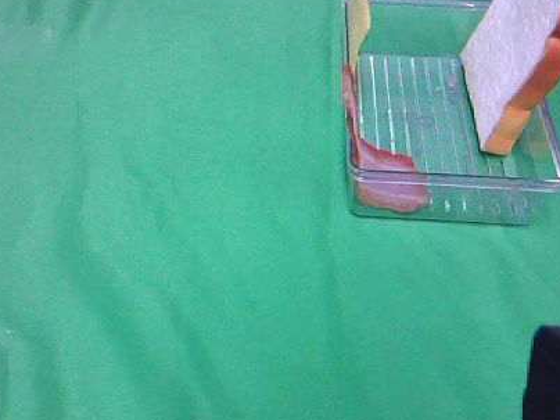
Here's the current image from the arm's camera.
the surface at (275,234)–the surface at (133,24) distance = 10 in.
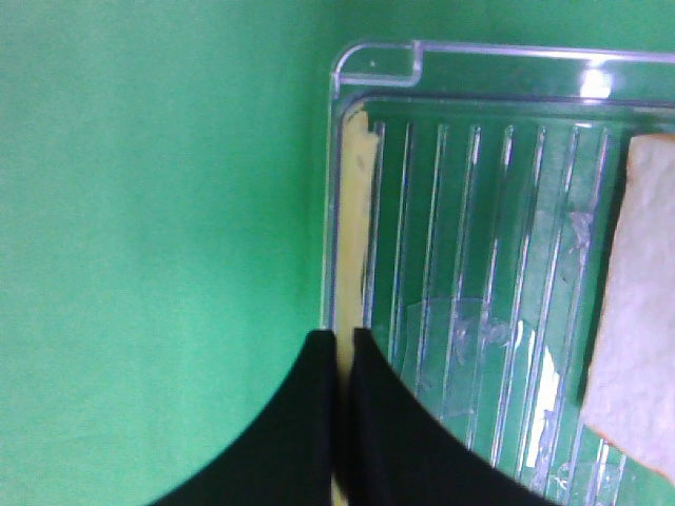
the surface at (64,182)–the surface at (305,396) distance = 5 in.
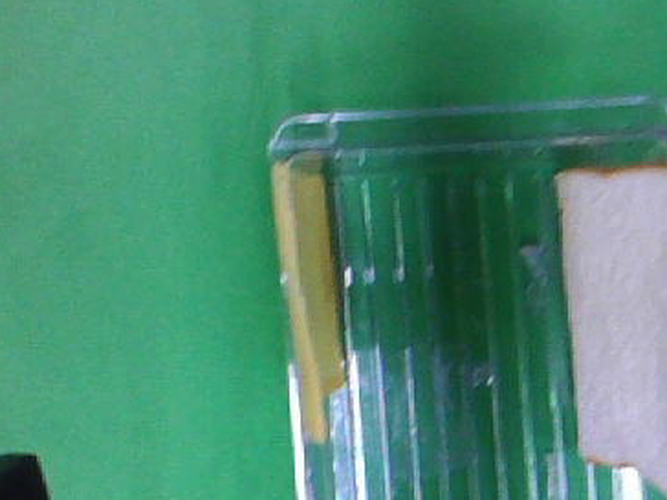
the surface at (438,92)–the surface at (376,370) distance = 4 in.
